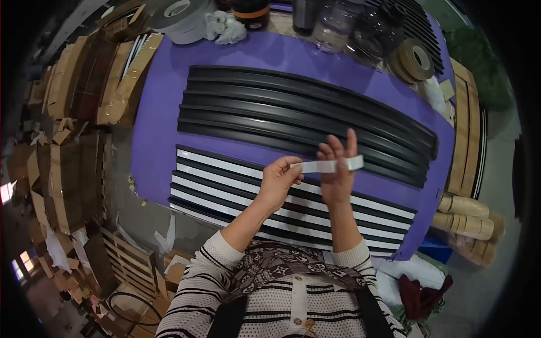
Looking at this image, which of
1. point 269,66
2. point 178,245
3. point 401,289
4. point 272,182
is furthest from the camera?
point 178,245

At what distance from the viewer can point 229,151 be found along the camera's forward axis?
1.373ft

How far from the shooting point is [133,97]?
1049 millimetres

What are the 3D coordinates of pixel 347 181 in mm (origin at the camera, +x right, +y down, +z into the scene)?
(140, 6, 260)

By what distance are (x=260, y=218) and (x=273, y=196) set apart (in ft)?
0.156

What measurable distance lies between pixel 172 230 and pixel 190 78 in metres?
1.352

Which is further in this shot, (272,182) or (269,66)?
(269,66)

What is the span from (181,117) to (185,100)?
0.049 meters

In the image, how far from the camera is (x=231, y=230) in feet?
1.027

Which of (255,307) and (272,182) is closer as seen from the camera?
(255,307)

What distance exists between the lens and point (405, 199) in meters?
0.415

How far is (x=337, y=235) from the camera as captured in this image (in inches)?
12.28

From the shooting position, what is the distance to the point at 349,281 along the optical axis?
22.0 centimetres

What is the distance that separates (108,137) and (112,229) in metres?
1.043

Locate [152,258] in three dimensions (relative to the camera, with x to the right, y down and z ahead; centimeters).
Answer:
(-116.4, 86.0, 143.2)

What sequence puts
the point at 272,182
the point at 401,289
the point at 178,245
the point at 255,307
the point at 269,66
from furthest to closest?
the point at 178,245 → the point at 401,289 → the point at 269,66 → the point at 272,182 → the point at 255,307

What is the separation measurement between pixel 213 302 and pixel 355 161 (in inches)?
13.00

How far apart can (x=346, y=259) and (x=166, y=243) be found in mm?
1601

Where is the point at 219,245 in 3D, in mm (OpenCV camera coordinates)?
(-81, 129, 307)

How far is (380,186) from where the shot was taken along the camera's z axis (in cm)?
42.8

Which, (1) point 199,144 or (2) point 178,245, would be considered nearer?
(1) point 199,144

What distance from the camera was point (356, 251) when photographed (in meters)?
0.290

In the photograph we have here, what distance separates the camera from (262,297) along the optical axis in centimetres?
19.0
